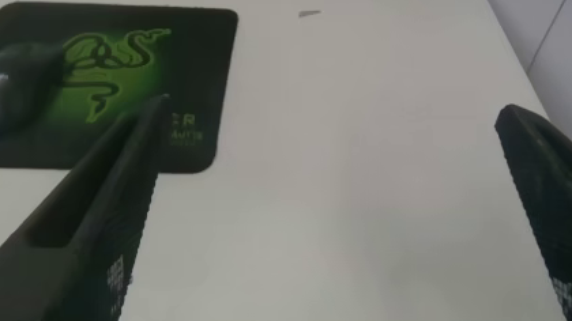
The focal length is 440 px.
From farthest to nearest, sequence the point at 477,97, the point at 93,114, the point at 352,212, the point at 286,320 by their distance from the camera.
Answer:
the point at 477,97, the point at 93,114, the point at 352,212, the point at 286,320

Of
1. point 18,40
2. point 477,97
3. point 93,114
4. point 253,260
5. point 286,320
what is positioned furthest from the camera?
point 18,40

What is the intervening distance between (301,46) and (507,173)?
247 millimetres

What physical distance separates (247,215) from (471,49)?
33.0 cm

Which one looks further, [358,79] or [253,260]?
[358,79]

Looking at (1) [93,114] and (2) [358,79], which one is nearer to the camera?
(1) [93,114]

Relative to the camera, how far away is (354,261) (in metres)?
0.320

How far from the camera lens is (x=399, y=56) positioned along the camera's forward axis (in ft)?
1.573

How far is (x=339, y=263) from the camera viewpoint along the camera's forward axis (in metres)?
0.319

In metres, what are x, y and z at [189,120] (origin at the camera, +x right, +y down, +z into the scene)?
(-0.088, -0.037, 0.407)

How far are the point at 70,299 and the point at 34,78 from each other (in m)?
0.394

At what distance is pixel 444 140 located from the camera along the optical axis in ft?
1.307

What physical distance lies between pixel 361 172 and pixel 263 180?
0.083 metres

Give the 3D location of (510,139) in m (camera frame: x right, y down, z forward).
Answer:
(0.061, -0.006, 0.119)

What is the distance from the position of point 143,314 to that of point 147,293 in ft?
0.048

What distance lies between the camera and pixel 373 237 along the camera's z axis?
0.333 m

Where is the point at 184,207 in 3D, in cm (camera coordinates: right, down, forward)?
(-7.8, 3.6, 34.7)

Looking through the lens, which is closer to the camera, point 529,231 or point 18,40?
point 529,231

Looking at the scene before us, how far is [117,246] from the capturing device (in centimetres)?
9.2

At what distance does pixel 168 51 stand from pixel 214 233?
232mm

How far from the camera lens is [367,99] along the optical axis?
431mm

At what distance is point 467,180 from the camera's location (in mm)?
370

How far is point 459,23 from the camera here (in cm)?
52.6
